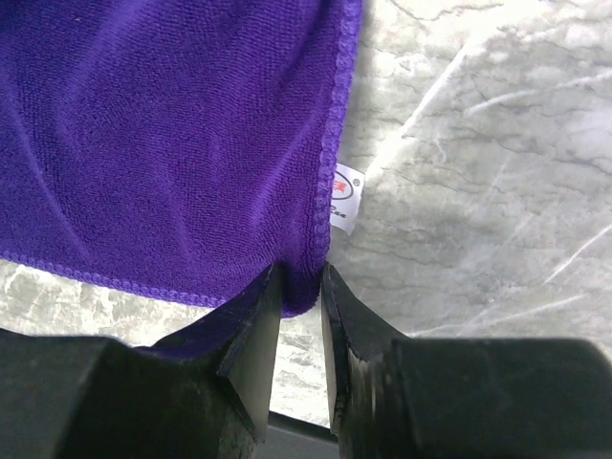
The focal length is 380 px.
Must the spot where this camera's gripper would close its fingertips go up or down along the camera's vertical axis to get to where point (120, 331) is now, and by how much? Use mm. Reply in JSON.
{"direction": "down", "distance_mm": 34}

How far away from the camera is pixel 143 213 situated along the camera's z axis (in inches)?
5.75

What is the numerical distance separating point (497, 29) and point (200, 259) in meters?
0.128

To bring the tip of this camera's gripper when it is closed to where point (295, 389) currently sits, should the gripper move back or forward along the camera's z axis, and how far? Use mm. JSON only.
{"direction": "forward", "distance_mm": 37}

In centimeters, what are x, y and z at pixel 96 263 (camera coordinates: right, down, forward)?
(-9.4, 1.6, 16.2)

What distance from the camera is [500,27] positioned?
10.3 centimetres

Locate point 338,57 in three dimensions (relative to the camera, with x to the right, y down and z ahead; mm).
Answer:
(7, -50, 110)

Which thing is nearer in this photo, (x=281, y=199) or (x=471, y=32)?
(x=471, y=32)

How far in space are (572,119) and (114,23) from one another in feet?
0.465

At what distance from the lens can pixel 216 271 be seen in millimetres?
153

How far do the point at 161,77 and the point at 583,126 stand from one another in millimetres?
132

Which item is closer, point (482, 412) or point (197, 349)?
point (482, 412)

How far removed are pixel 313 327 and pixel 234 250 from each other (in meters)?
0.050

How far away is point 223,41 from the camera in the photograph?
11.4 cm

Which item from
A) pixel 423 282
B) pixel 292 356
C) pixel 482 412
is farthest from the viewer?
pixel 292 356

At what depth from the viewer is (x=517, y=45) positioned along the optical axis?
10.4cm

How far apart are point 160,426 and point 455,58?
0.373ft

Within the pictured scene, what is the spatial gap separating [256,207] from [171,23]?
64 millimetres

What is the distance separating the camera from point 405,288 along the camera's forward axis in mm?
148

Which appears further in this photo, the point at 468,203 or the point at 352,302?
the point at 468,203

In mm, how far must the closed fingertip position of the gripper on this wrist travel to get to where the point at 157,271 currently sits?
62

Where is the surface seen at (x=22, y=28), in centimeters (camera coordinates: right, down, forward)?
(-9.4, -6.4, 12.1)

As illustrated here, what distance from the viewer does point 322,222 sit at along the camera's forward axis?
0.134m

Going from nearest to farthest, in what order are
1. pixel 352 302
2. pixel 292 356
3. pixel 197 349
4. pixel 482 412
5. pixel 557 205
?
pixel 482 412, pixel 197 349, pixel 352 302, pixel 557 205, pixel 292 356

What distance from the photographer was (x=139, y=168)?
0.451 feet

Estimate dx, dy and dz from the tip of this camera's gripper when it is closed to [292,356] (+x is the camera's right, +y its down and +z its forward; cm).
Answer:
(-0.5, 4.2, 2.7)

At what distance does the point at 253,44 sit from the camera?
0.113 metres
